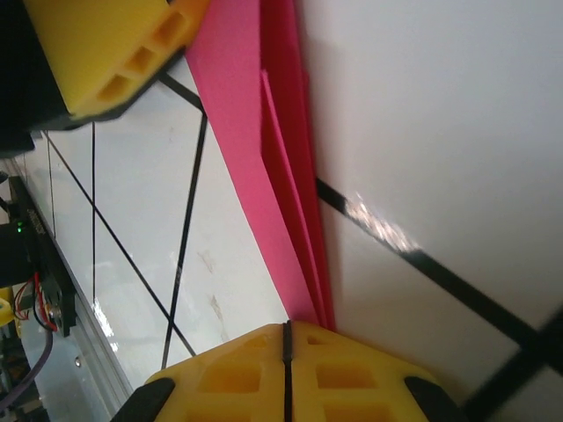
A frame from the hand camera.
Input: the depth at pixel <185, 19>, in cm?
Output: Roughly 8.9 centimeters.
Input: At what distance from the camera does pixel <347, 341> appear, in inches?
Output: Around 3.0 inches.
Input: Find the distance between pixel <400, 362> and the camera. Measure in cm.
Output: I'd say 6.8 centimeters.
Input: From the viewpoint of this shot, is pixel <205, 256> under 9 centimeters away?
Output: Nope.
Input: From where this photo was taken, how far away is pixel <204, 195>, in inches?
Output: I'd estimate 4.7 inches.
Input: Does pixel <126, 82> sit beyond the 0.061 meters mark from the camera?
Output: Yep.
